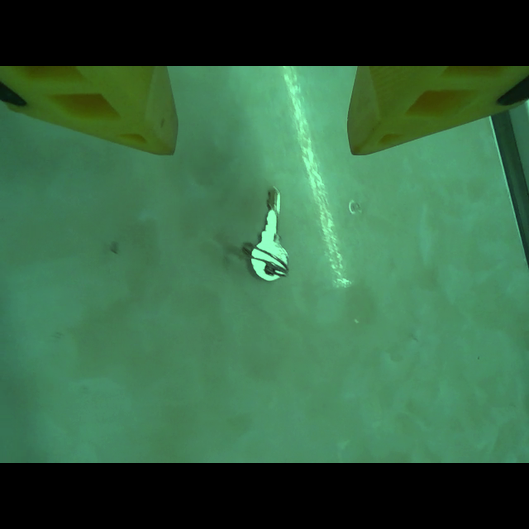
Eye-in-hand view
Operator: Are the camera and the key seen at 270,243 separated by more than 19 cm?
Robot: no
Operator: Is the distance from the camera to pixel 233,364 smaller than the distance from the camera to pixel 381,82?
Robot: no
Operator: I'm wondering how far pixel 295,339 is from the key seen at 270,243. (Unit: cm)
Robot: 4.2
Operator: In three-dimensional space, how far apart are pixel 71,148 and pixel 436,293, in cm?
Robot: 17.2
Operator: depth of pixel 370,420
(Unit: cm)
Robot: 14.7
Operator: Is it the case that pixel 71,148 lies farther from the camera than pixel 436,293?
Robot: no
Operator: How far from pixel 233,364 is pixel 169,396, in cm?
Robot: 2.8
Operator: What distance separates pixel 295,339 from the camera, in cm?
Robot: 14.1
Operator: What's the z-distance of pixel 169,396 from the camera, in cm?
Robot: 12.9
